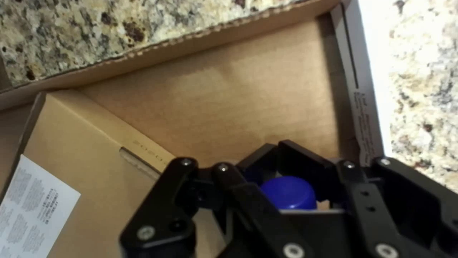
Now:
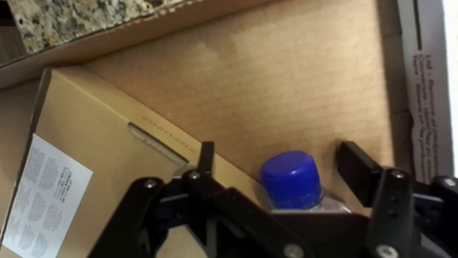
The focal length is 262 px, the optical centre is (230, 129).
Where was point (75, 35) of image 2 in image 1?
[58, 63]
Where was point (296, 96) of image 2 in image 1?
[258, 124]
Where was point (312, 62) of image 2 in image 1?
[271, 94]
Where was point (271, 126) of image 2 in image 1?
[236, 151]
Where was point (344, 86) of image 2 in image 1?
[299, 116]
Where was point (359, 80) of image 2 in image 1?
[311, 111]
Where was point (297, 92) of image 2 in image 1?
[259, 120]
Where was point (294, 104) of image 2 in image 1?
[256, 131]
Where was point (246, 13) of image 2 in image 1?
[212, 50]
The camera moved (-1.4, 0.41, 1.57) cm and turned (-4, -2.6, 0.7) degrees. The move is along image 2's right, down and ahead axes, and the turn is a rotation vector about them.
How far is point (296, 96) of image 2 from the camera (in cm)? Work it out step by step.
In image 1: (258, 124)
Lens distortion: small
Corrected for the turn = (258, 124) rotated by (4, 2.6, -0.7) degrees = (270, 105)
Shift in x = 270 − 296 = -26 px
Pixels from centre = 270 − 230 = 40 px
Depth = (focal length × move right − pixels from centre × move ahead) ÷ shift = (262 × (-1.4) − 40 × 1.57) ÷ (-26) = (-366.8 − 62.8) ÷ (-26) = -429.6 ÷ (-26) = 16.5 cm
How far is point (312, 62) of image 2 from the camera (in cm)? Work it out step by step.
In image 1: (271, 94)
Lens distortion: small
Corrected for the turn = (271, 94) rotated by (4, 2.6, -0.7) degrees = (283, 74)
Shift in x = 283 − 312 = -29 px
Pixels from centre = 283 − 230 = 53 px
Depth = (focal length × move right − pixels from centre × move ahead) ÷ shift = (262 × (-1.4) − 53 × 1.57) ÷ (-29) = (-366.8 − 83.21) ÷ (-29) = -450.01 ÷ (-29) = 15.5 cm
